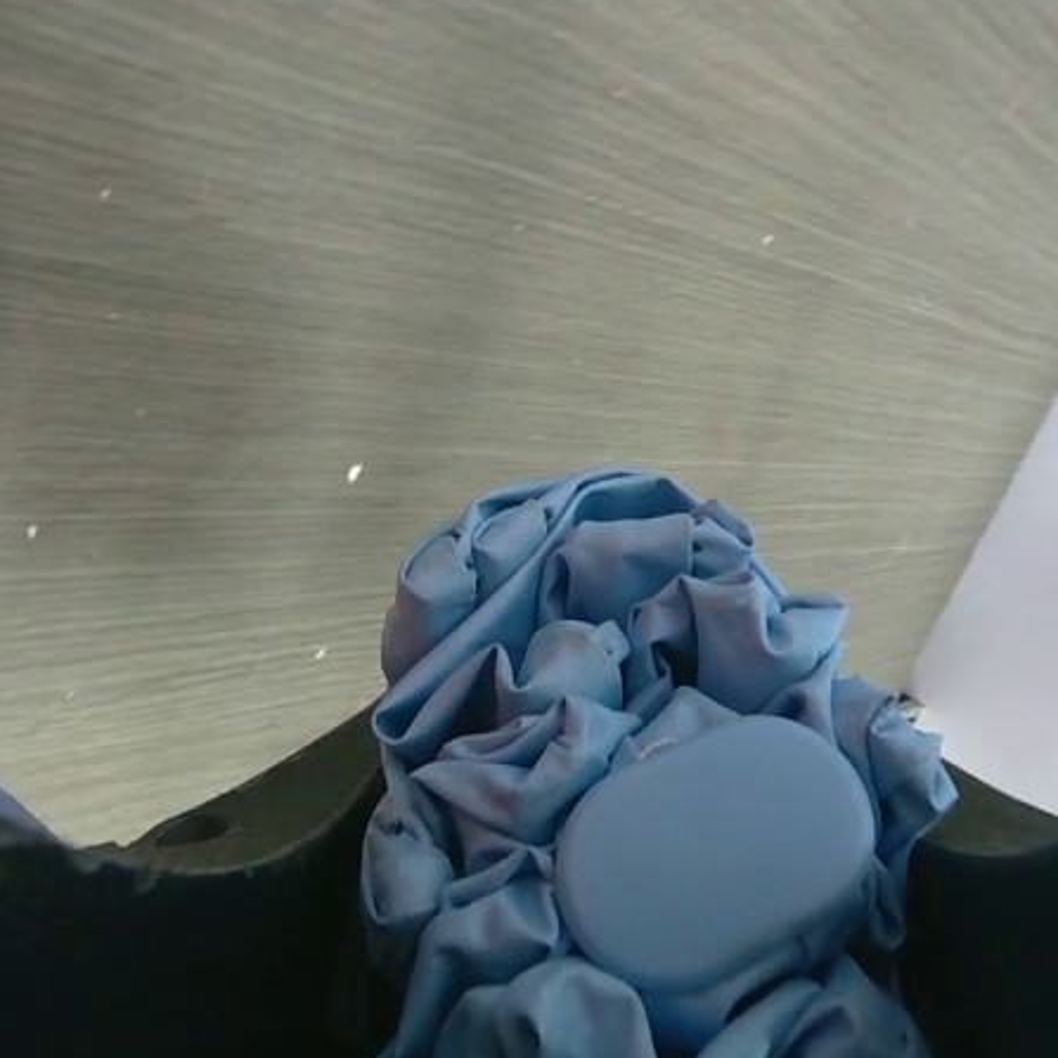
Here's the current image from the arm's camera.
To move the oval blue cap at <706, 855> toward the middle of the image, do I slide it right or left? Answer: left
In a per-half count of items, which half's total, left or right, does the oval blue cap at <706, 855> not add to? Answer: left
